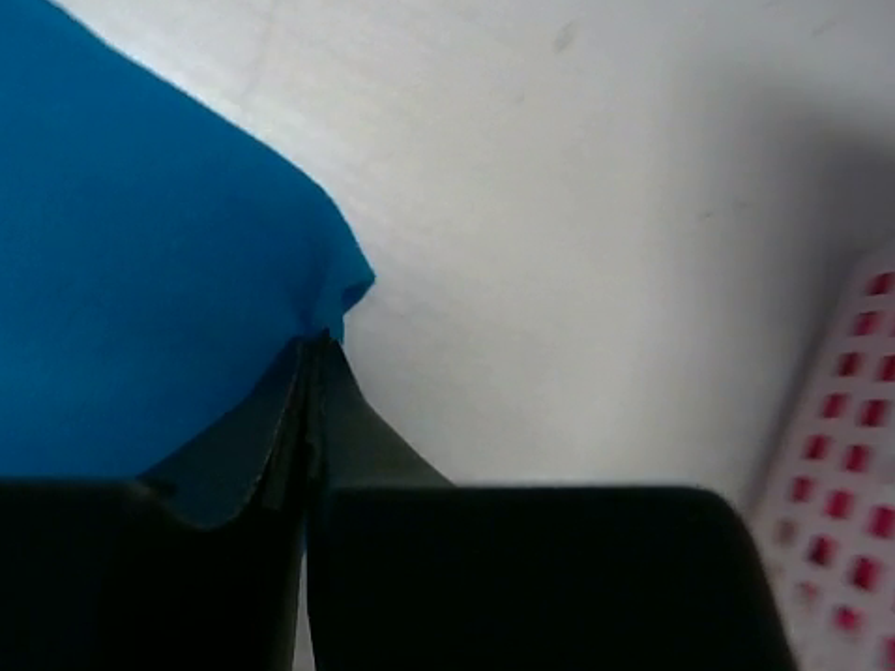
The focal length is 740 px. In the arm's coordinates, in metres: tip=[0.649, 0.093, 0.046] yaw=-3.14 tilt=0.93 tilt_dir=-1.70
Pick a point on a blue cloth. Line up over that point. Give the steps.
Blue cloth: at (27, 263)
Going straight down, the gripper lands at: (302, 348)
Offset right in the picture ~ -0.059 m
Offset up in the picture ~ 0.018 m
Picture right, in the arm's axes = (cos(yaw), sin(yaw)) = (cos(-3.14), sin(-3.14)) = (-1.000, -0.002)
Picture up, in the arm's axes = (-sin(yaw), cos(yaw)) = (0.002, -1.000)
Move = offset right * picture right + offset up * picture up = -0.059 * (-1.000, -0.002) + 0.018 * (0.002, -1.000) = (0.059, -0.018) m
Target = tip + move = (0.649, 0.093) + (0.059, -0.018) = (0.708, 0.075) m
Length of the move = sqrt(0.059**2 + (-0.018)**2) = 0.062 m
Lined up already (within 0.02 m)? 0.062 >= 0.02, so no
